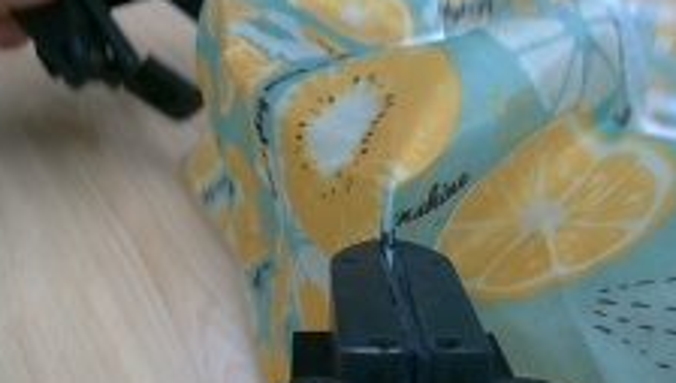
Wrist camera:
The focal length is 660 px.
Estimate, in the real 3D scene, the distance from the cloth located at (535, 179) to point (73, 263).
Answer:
Approximately 224mm.
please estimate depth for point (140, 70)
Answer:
Close to 316mm.
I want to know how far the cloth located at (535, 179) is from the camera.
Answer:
It's 175mm away.
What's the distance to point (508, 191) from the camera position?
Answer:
I'd say 174mm.
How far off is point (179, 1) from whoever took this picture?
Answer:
396mm, roughly.
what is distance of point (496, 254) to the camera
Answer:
169mm.
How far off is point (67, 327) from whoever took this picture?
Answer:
Approximately 280mm.
